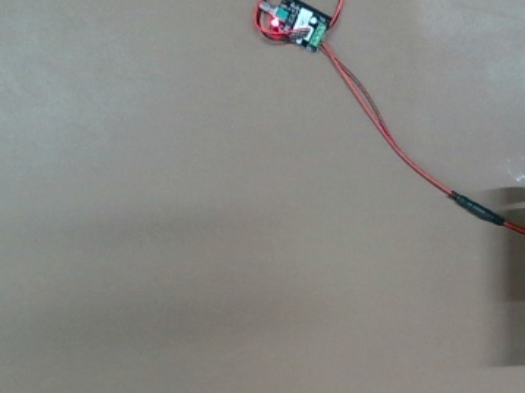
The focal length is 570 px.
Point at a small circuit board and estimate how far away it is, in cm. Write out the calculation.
Pixel: (307, 25)
Edges: (276, 9), (323, 36)
Size in pixels = √((323 − 276)² + (36 − 9)²) = 54 px
Real size ≈ 5.0 cm
Depth = focal length × real size / size in pixels = 570 × 5.0 / 54 = 52.8 cm
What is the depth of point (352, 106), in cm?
54.7
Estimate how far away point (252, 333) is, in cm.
60.3
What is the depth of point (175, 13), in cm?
53.5
